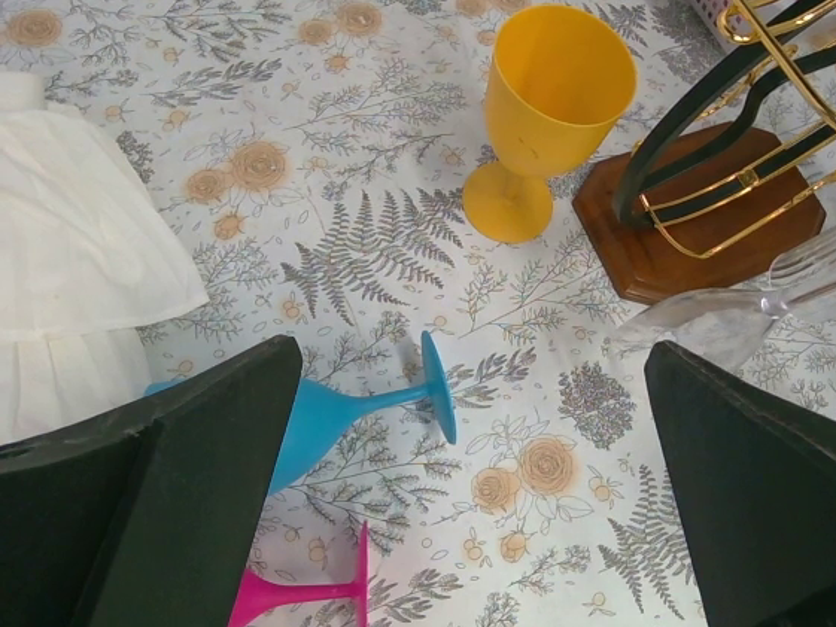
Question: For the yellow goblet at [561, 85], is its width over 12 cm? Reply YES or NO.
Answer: NO.

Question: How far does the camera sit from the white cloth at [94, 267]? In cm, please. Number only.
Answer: 37.9

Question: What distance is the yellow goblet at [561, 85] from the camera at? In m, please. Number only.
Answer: 0.374

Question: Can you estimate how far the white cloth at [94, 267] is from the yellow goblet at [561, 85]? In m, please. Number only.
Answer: 0.329

